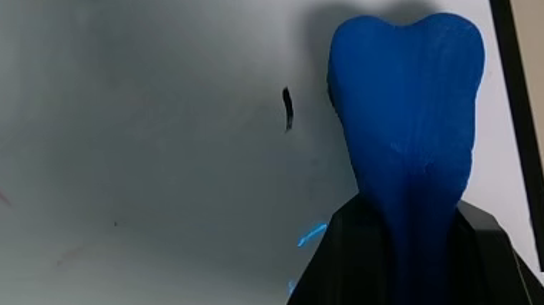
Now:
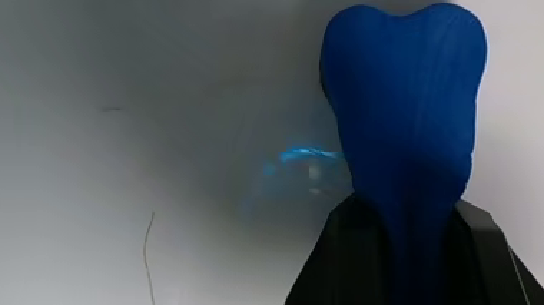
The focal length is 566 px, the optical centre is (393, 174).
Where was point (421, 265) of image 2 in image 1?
moved
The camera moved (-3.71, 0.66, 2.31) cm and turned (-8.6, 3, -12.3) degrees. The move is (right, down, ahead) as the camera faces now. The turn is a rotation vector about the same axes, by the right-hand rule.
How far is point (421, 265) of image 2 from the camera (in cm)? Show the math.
Match in image 1: it moved, so can't triangulate
Depth ≈ 11.7 cm
